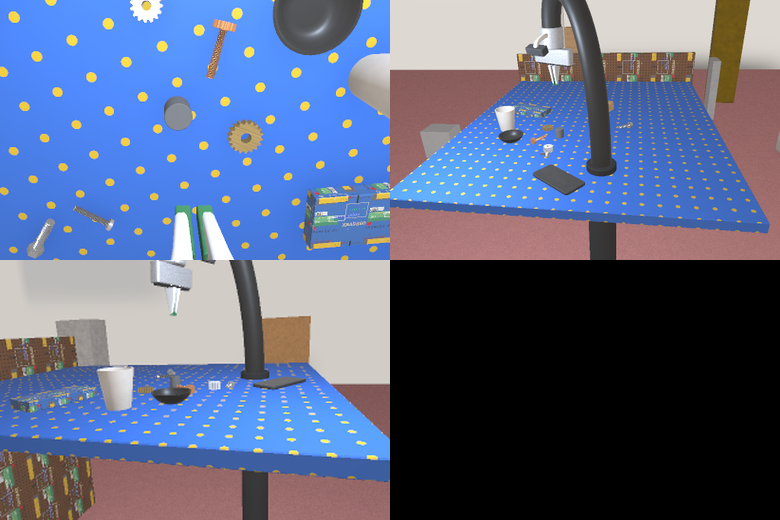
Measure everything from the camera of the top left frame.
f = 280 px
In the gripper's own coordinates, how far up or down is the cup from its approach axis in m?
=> up by 0.039 m
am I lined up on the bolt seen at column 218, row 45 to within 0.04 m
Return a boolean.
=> false
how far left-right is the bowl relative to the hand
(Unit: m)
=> right by 0.143 m
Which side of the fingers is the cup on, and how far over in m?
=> right by 0.187 m
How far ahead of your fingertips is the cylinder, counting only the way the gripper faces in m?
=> about 0.164 m
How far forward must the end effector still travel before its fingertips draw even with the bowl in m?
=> about 0.194 m
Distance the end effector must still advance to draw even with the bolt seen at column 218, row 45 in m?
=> about 0.181 m
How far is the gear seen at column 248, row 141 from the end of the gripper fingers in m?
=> about 0.211 m
